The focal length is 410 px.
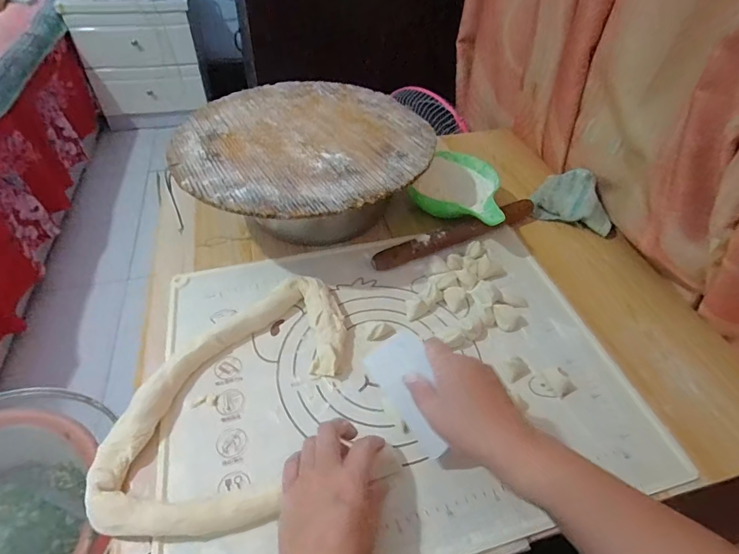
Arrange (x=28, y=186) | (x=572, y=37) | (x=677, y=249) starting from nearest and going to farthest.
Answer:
(x=677, y=249) < (x=572, y=37) < (x=28, y=186)

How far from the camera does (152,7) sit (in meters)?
1.60

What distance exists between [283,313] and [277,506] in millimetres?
227

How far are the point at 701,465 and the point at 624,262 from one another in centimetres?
29.3

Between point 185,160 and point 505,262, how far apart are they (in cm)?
46.4

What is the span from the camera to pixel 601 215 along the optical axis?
65.0 centimetres

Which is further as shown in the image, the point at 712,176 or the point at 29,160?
the point at 29,160

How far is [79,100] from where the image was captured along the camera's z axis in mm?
1618

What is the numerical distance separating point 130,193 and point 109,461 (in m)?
1.34

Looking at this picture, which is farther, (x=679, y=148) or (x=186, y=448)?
(x=679, y=148)

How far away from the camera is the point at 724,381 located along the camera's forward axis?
1.554 ft

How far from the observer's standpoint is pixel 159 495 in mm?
378

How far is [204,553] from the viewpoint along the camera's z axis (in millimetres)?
350

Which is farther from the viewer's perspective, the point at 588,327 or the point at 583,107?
the point at 583,107

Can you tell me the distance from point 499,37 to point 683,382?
0.71 meters

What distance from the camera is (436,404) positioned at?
35.0 cm

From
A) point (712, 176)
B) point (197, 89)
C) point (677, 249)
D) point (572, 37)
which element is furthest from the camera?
point (197, 89)

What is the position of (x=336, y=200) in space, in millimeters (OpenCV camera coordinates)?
(-38, -89, 482)

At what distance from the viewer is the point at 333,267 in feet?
1.91

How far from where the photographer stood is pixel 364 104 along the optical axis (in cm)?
65.7

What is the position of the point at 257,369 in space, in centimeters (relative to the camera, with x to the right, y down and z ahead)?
(-12.7, 10.5, 47.2)

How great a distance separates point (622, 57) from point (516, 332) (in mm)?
412

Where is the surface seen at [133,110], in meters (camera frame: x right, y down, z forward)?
(-1.042, -0.737, 1.828)
